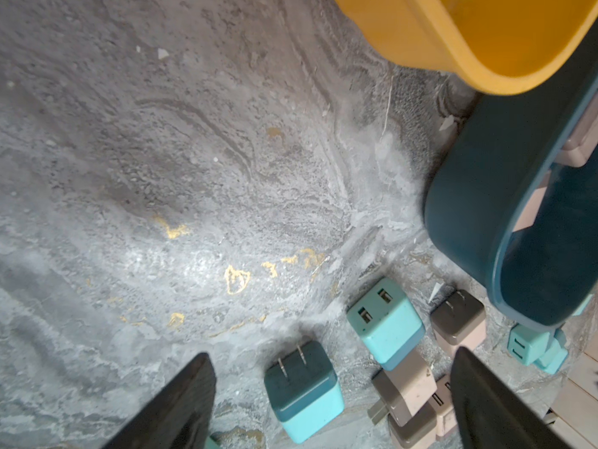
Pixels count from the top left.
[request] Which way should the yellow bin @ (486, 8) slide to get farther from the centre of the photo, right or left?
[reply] right
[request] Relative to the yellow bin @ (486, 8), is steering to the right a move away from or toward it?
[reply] toward
